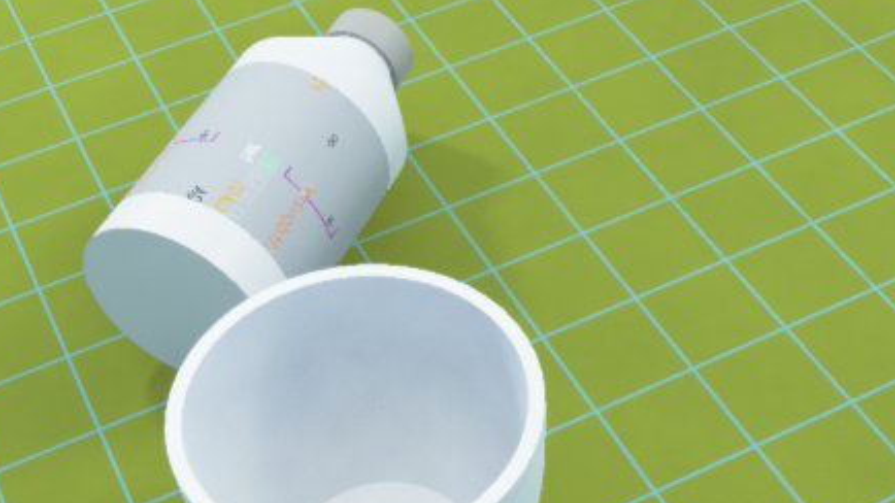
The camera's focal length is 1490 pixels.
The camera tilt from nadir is 45 degrees.
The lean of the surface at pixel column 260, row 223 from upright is 48 degrees.
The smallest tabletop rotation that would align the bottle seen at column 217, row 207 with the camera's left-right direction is 66 degrees.
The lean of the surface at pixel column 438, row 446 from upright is 23 degrees.
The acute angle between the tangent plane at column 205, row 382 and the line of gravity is 1 degree.
